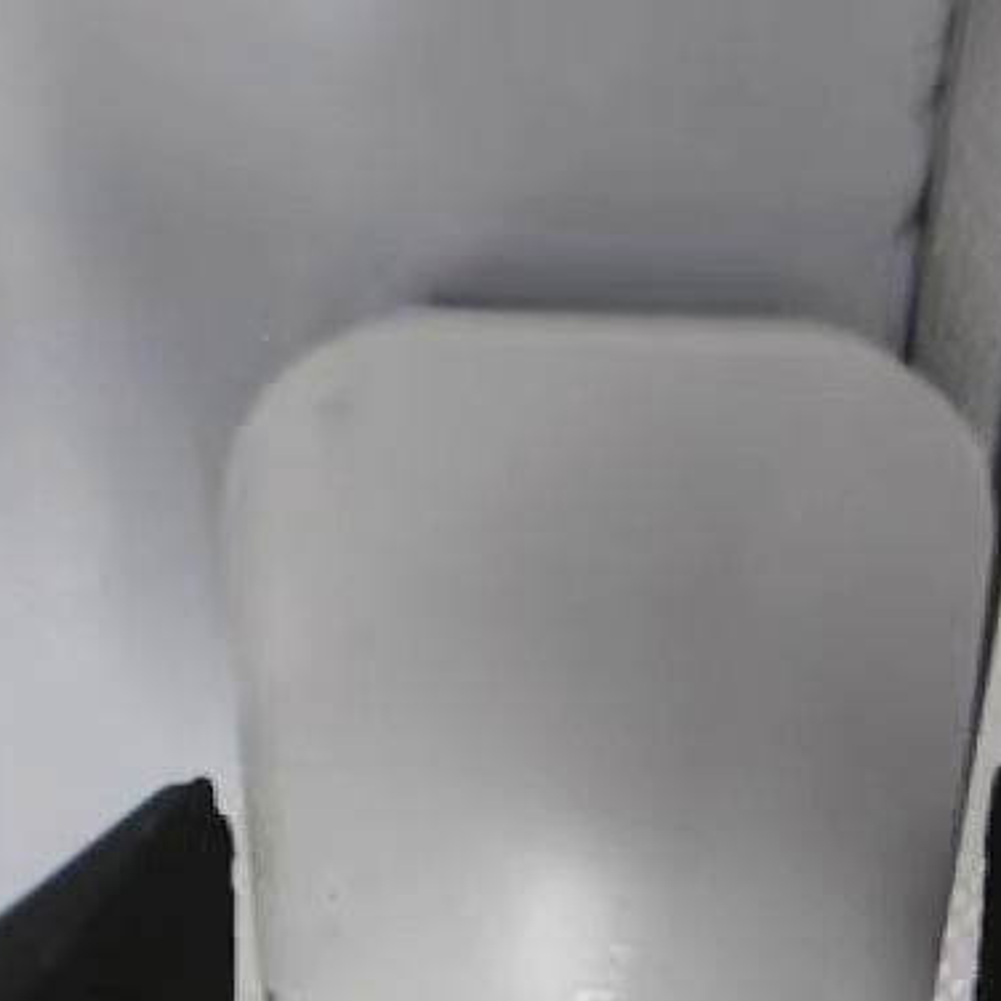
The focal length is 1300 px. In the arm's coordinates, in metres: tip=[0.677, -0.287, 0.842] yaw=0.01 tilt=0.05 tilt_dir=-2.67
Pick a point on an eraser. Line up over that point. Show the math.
Eraser: pixel (610, 616)
Where the gripper would land: (603, 864)
Gap right in the picture ≈ 0.000 m
Gap up in the picture ≈ 0.025 m
Picture right, in the arm's axes = (cos(yaw), sin(yaw)) = (cos(0.01), sin(0.01)) = (1.000, 0.010)
Picture up, in the arm's axes = (-sin(yaw), cos(yaw)) = (-0.010, 1.000)
Move = gap right · picture right + gap up · picture up = 0.000 · (1.000, 0.010) + 0.025 · (-0.010, 1.000) = (0.000, 0.025) m
Goal = tip + move = (0.677, -0.287) + (0.000, 0.025) = (0.677, -0.262) m
Length of the move = √(0.000² + 0.025²) = 0.025 m
Lined up before the move (within 0.02 m)? 0.025 ≥ 0.02, so no
